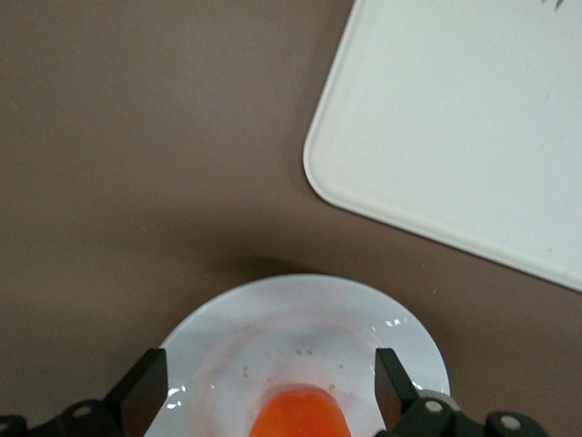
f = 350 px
the orange at pixel [299, 412] range from camera	24.4cm.
vertical error from the gripper's centerline to the orange at pixel [299, 412], wrist view	7.7cm down.
the plate at pixel [218, 327] along-axis distance ahead of gripper	8.8cm.
L/R offset from the gripper to the plate at pixel [218, 327]	4.4cm left.
the orange at pixel [299, 412] sideways distance from gripper	1.4cm right.
